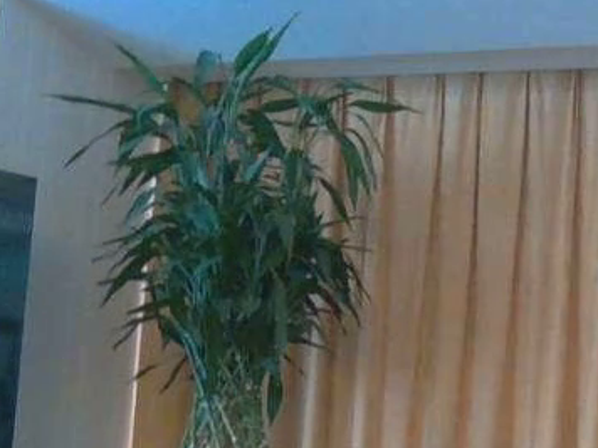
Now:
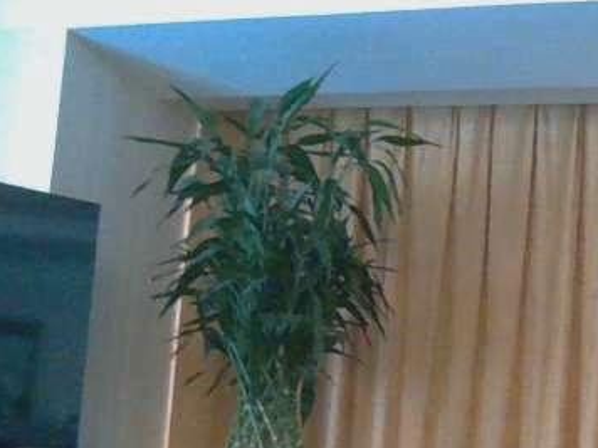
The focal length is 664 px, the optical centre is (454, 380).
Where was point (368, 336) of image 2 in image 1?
[344, 325]
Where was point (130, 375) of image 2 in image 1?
[85, 370]
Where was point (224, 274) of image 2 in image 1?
[175, 254]
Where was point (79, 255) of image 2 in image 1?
[13, 234]
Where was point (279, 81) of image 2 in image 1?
[244, 45]
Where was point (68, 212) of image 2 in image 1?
[0, 186]
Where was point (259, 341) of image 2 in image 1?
[216, 330]
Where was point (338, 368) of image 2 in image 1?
[311, 361]
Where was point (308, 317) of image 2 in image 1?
[270, 303]
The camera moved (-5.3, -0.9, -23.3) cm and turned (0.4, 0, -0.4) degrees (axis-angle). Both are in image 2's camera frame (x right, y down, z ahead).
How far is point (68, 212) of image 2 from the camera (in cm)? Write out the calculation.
Same point in image 1: (0, 186)
Lens distortion: too large to triangulate
Estimated depth ~ 204.3 cm
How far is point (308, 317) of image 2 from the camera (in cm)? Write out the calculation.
Same point in image 1: (270, 303)
Lens distortion: small
Corrected for the turn = (270, 303) rotated by (-0.4, 0, 0.4) degrees = (271, 306)
Parallax in x = 271 - 308 = -37 px
Pixels from centre = 271 - 454 = -183 px
Depth = (focal length * move right - pixels from centre * move ahead) / parallax = (664 * (-5.3) - (-183) * (-23.3)) / (-37) = (-3519.2 - 4263.9) / (-37) = -7783.1 / (-37) = 210.4 cm
